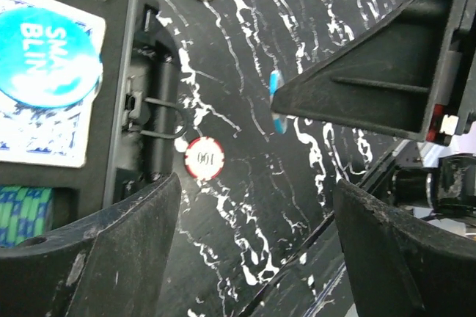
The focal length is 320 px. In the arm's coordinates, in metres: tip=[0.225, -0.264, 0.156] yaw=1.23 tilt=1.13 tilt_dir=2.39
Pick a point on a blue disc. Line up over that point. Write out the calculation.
Blue disc: at (41, 60)
Going straight down, the gripper lands at: (142, 180)
Offset right in the picture ≈ -0.081 m
Offset up in the picture ≈ 0.060 m
Picture right, in the arm's axes = (cos(yaw), sin(yaw)) = (cos(1.23), sin(1.23)) = (0.334, 0.942)
Picture up, in the arm's axes = (-sin(yaw), cos(yaw)) = (-0.942, 0.334)
Move = offset right × picture right + offset up × picture up = -0.081 × (0.334, 0.942) + 0.060 × (-0.942, 0.334) = (-0.084, -0.056) m
Target = tip + move = (0.225, -0.264) + (-0.084, -0.056) = (0.141, -0.320) m
Length of the move = √((-0.084)² + (-0.056)²) = 0.101 m
Lined up before the move (within 0.02 m)? 0.101 ≥ 0.02, so no
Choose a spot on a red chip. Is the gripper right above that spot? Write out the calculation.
Red chip: at (205, 152)
Going straight down, the gripper lands at: (142, 180)
Offset right in the picture ≈ 0.055 m
Offset up in the picture ≈ 0.026 m
Picture right, in the arm's axes = (cos(yaw), sin(yaw)) = (cos(1.23), sin(1.23)) = (0.334, 0.942)
Picture up, in the arm's axes = (-sin(yaw), cos(yaw)) = (-0.942, 0.334)
Move = offset right × picture right + offset up × picture up = 0.055 × (0.334, 0.942) + 0.026 × (-0.942, 0.334) = (-0.006, 0.060) m
Target = tip + move = (0.225, -0.264) + (-0.006, 0.060) = (0.219, -0.204) m
Length of the move = √((-0.006)² + 0.060²) = 0.060 m
Lined up (within 0.02 m)? 0.060 ≥ 0.02, so no
